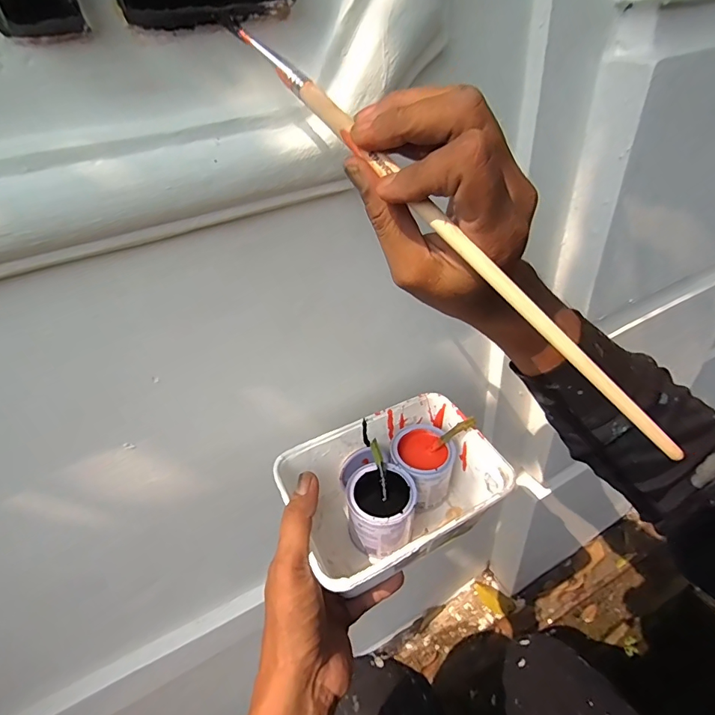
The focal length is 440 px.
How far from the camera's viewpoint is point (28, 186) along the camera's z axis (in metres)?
0.243

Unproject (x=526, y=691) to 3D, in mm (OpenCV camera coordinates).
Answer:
(224, 442, 578)

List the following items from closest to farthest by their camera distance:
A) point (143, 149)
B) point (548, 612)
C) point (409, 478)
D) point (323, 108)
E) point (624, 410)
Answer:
point (624, 410), point (323, 108), point (143, 149), point (409, 478), point (548, 612)

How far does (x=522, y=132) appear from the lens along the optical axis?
1.290 feet

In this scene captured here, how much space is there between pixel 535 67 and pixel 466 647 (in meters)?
0.952

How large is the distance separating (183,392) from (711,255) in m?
0.692

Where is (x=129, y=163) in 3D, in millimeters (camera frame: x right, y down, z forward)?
(-134, -114, 258)

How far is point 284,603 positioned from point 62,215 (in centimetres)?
27.1

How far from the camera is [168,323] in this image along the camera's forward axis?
341 millimetres

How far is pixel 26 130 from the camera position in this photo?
239 millimetres

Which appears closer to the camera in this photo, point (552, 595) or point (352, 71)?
point (352, 71)

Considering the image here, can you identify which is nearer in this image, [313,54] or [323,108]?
[323,108]

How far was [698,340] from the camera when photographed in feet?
2.312

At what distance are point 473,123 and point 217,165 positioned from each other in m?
0.164

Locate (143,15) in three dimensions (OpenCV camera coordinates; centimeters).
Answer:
(-11.5, -18.4, 23.4)

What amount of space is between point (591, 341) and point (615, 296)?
260 millimetres

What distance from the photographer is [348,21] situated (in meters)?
0.277

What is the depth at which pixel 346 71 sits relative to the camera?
28.5cm

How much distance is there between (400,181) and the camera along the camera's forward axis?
201 mm

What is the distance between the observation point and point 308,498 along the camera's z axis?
0.314 metres

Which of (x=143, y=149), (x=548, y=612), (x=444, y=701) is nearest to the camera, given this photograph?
(x=143, y=149)

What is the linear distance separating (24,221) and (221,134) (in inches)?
4.85

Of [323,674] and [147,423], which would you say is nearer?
[323,674]
